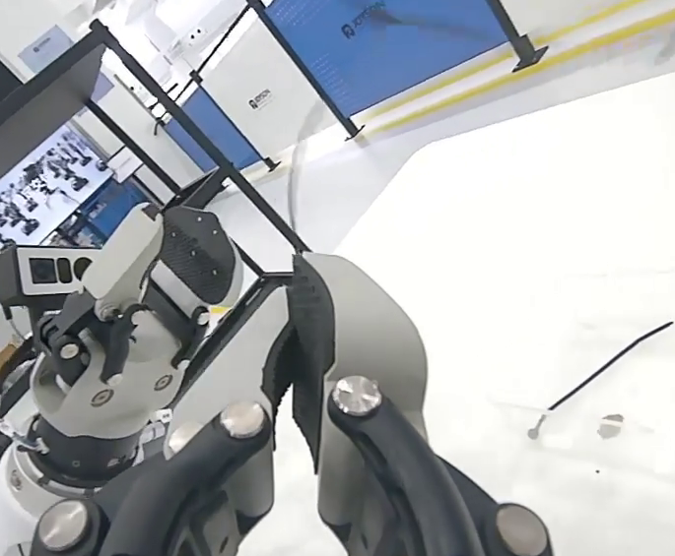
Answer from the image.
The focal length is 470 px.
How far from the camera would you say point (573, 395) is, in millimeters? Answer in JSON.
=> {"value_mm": 276}
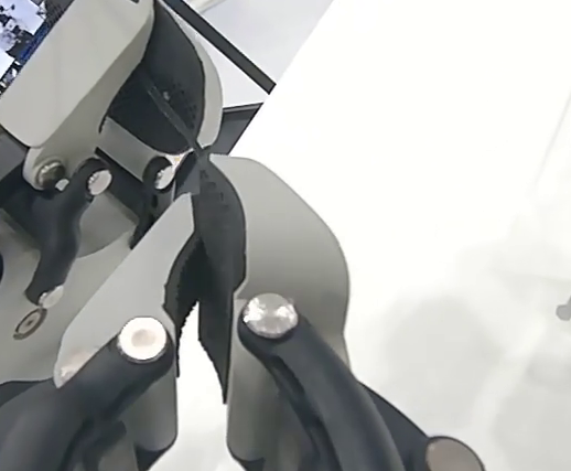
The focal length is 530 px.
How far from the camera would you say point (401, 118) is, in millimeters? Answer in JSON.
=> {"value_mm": 354}
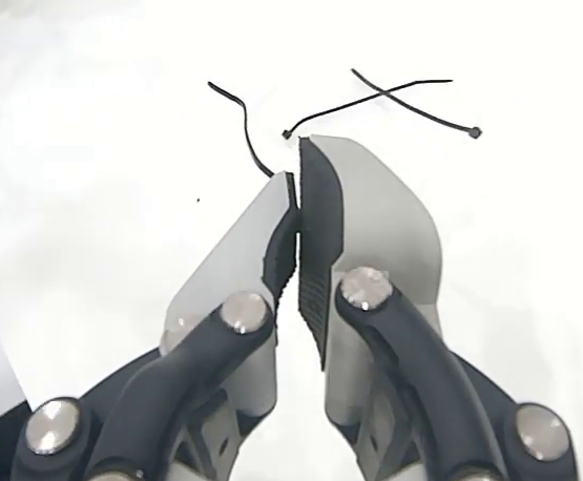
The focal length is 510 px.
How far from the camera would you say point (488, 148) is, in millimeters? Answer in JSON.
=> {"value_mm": 256}
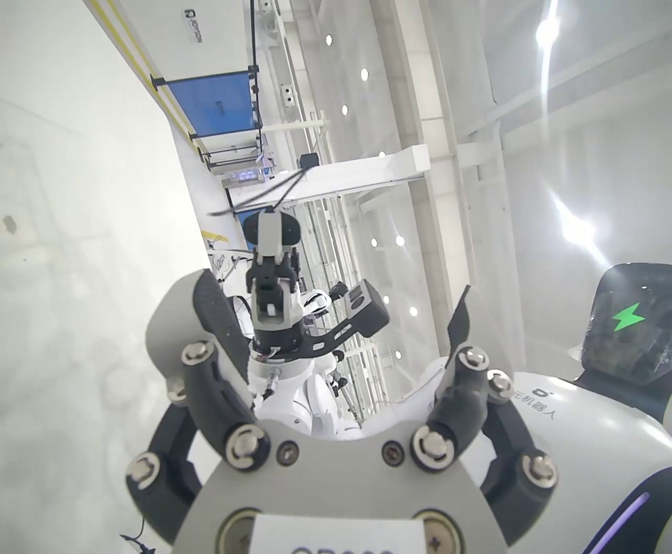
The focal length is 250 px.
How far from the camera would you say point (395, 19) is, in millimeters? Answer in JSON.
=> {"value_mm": 3842}
